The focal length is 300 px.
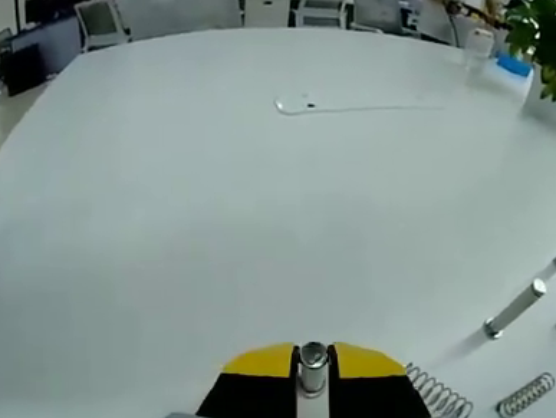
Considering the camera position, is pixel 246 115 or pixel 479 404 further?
pixel 246 115

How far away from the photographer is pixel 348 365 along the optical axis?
0.087 m

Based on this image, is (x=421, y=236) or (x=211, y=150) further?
(x=211, y=150)

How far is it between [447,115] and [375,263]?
0.356m

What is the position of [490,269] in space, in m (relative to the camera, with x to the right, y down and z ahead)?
(0.178, 0.053, 0.208)

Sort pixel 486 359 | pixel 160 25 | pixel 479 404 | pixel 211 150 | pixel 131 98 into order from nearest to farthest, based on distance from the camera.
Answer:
pixel 479 404 < pixel 486 359 < pixel 211 150 < pixel 131 98 < pixel 160 25

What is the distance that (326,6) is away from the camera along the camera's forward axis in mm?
2397

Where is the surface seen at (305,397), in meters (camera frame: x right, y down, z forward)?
(0.012, 0.105, 0.146)

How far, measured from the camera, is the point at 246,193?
0.878ft

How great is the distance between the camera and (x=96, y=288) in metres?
0.189

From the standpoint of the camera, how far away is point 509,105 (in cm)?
53.6

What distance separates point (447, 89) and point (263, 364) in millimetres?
648

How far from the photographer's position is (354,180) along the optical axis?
0.286 metres

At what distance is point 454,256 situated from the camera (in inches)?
8.63

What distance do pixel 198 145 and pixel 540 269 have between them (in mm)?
375

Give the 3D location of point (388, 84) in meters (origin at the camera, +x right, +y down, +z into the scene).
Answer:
(0.201, -0.235, 0.505)

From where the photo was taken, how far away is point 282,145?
1.067 ft

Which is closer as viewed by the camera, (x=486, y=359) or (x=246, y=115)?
(x=486, y=359)

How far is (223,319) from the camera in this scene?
181 mm

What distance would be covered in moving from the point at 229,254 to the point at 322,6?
2.949m

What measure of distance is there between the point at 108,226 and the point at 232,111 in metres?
0.222

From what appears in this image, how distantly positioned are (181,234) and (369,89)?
1.314ft

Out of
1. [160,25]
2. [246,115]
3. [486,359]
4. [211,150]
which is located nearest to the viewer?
[486,359]
